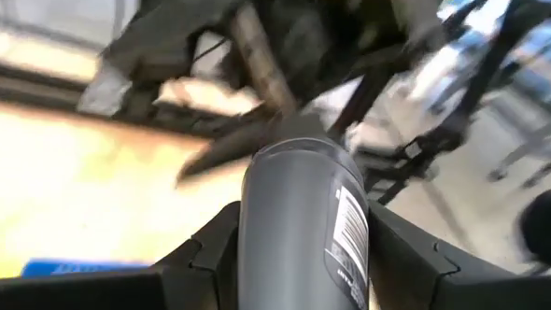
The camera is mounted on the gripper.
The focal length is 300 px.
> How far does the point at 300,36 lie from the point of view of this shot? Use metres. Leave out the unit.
0.16
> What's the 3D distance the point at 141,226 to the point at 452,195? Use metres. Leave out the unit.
2.35
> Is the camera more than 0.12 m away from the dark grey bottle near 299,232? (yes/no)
No
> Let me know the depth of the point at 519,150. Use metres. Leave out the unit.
2.68
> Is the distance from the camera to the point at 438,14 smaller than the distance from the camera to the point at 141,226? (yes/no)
Yes
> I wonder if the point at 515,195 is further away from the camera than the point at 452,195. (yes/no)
Yes
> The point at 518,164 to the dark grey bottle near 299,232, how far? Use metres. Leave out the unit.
3.39
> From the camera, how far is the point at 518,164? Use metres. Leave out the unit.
2.67
